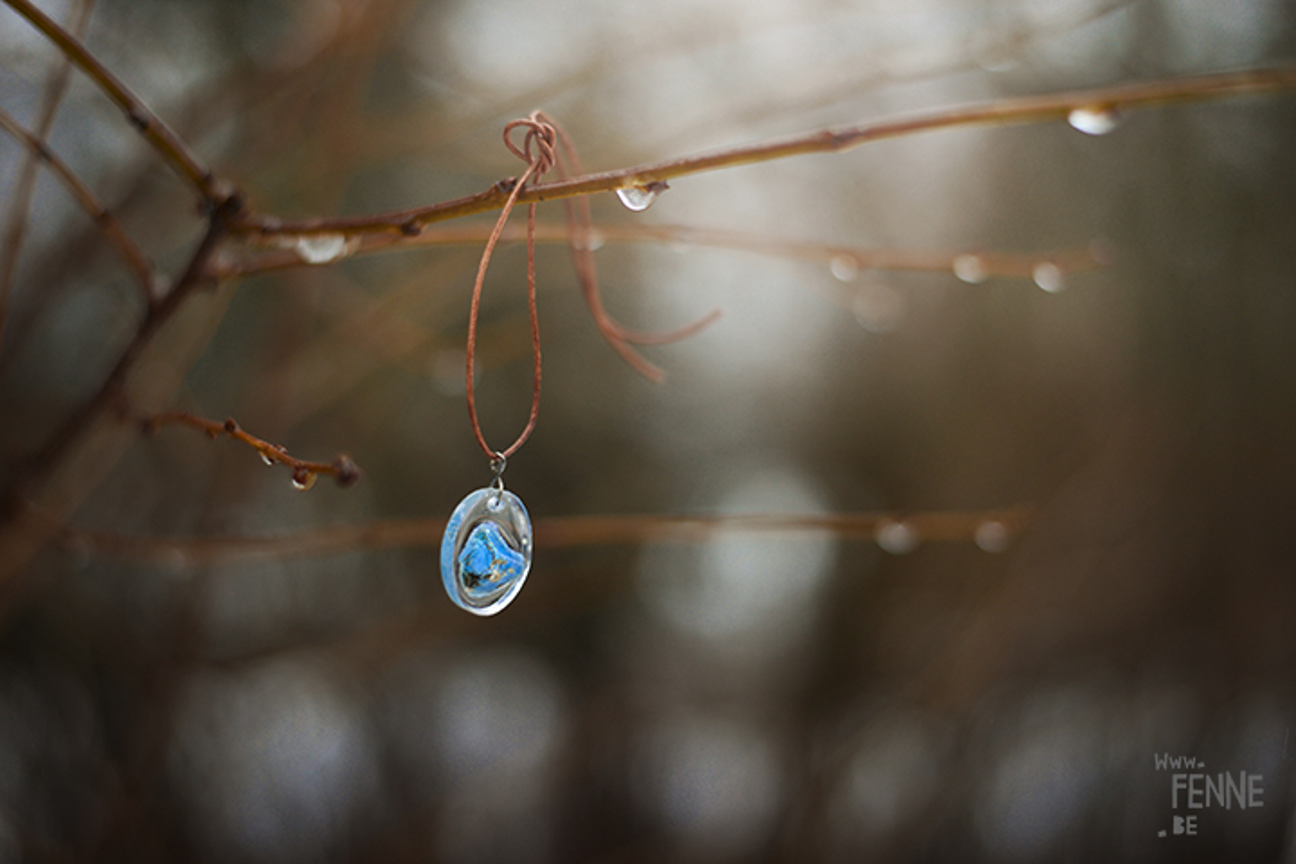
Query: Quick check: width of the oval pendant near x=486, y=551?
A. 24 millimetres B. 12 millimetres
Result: B
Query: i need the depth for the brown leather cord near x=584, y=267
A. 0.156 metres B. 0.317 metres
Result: A
